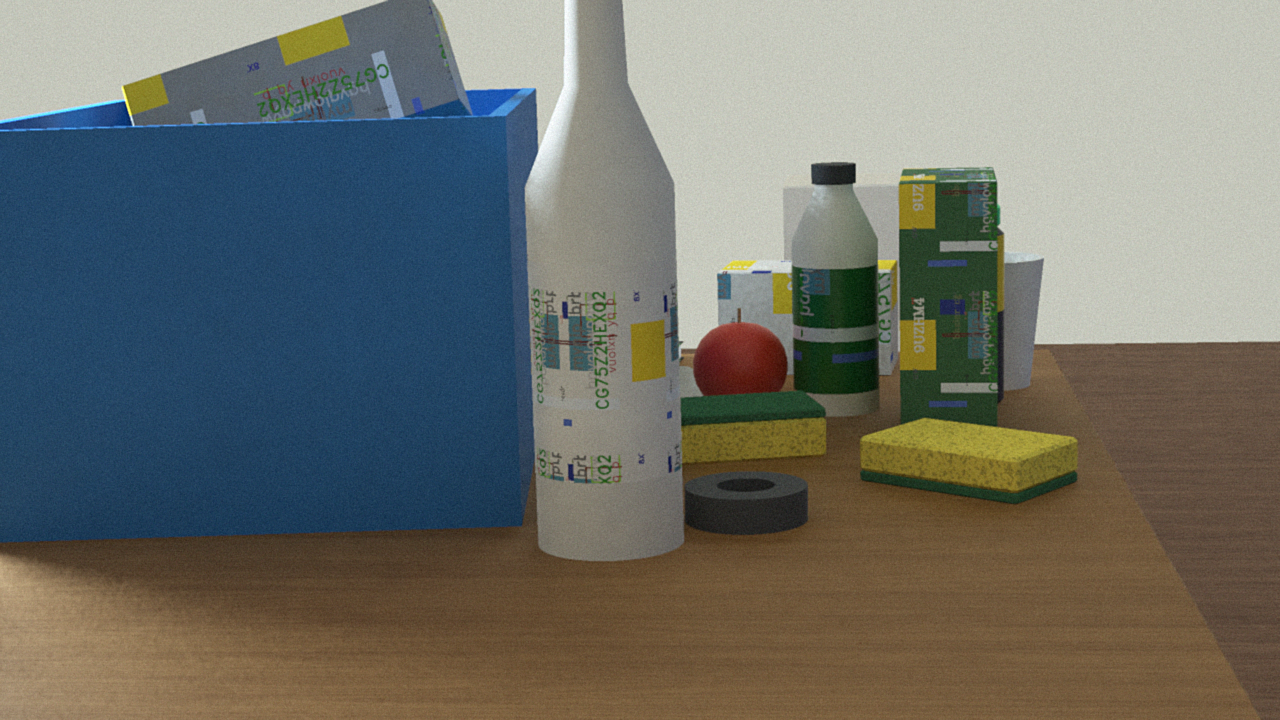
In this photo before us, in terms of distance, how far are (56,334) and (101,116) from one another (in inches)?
13.32

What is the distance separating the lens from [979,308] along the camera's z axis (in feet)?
4.068

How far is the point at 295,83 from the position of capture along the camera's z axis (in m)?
1.274

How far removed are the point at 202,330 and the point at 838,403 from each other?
0.469 meters

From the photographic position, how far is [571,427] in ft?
3.349

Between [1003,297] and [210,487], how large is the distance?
22.12 inches

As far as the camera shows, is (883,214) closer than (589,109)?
No

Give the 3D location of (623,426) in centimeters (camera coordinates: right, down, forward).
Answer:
(-0.8, 3.3, 101.8)

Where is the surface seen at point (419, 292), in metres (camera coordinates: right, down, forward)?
(-0.116, -0.036, 1.078)

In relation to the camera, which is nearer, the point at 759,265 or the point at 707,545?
the point at 707,545

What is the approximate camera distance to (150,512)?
3.599 feet

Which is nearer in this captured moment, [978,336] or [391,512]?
[391,512]

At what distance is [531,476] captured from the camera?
122.2 cm

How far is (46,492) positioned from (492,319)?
258 mm

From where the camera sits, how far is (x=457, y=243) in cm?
107.4

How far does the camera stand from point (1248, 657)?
302.9 cm

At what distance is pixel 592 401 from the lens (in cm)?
101.5
